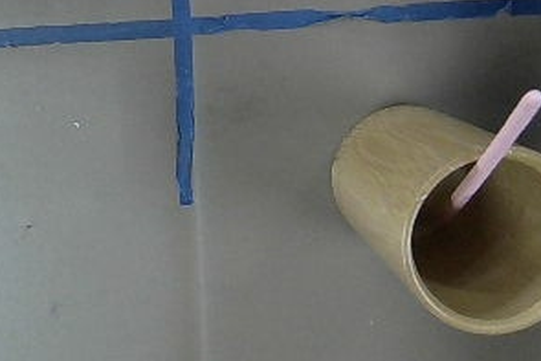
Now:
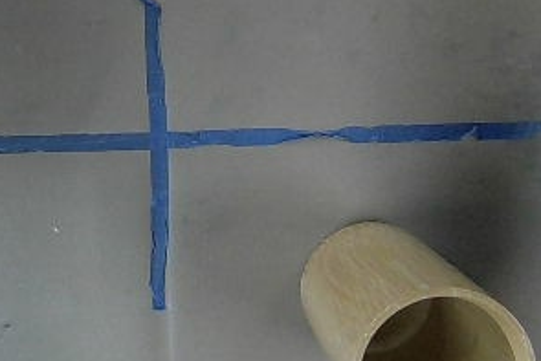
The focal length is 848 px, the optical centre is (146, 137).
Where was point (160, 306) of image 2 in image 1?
[187, 201]
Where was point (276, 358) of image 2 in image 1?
[307, 250]
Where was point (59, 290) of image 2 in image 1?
[82, 188]
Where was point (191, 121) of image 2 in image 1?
[216, 5]
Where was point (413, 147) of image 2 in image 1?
[446, 25]
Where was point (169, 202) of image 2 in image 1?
[194, 92]
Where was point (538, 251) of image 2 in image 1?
out of view
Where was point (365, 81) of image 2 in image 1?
out of view
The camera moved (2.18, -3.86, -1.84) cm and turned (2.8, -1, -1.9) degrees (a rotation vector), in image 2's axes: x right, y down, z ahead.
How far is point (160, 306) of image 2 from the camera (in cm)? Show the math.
Match in image 1: (187, 201)
Lens distortion: small
Without the rotation = (187, 201) rotated by (-2.8, 1, 1.9) degrees = (199, 245)
Parallax in y = 245 - 306 = -61 px
Pixels from centre = 245 - 137 = 108 px
Depth = (focal length · move down - pixels from centre · move ahead) / parallax = (848 · (-3.86) - 108 · (-1.84)) / (-61) = (-3273.28 - (-198.72)) / (-61) = -3074.56 / (-61) = 50.4 cm
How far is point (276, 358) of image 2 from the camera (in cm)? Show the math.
Match in image 1: (307, 250)
Lens distortion: small
Without the rotation = (307, 250) rotated by (-2.8, 1, 1.9) degrees = (319, 299)
Parallax in y = 299 - 358 = -59 px
Pixels from centre = 299 - 137 = 162 px
Depth = (focal length · move down - pixels from centre · move ahead) / parallax = (848 · (-3.86) - 162 · (-1.84)) / (-59) = (-3273.28 - (-298.08)) / (-59) = -2975.2 / (-59) = 50.4 cm
